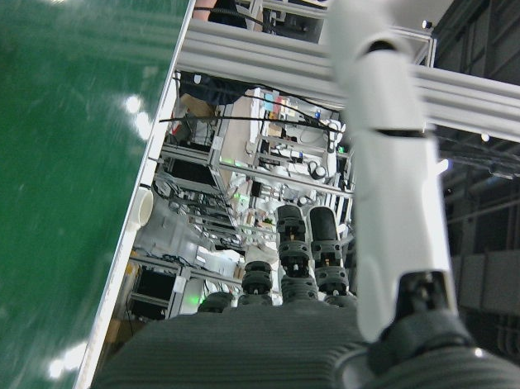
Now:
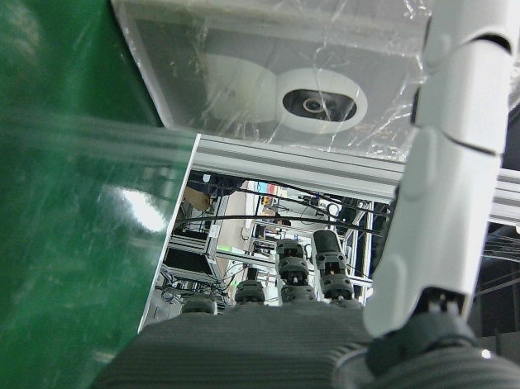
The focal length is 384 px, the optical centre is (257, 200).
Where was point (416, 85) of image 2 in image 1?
out of view
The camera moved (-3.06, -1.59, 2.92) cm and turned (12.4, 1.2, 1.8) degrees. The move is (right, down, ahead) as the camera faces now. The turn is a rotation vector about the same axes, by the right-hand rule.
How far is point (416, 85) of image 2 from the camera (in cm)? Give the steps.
Same point in image 1: out of view, so can't triangulate
Depth ≈ 15.9 cm
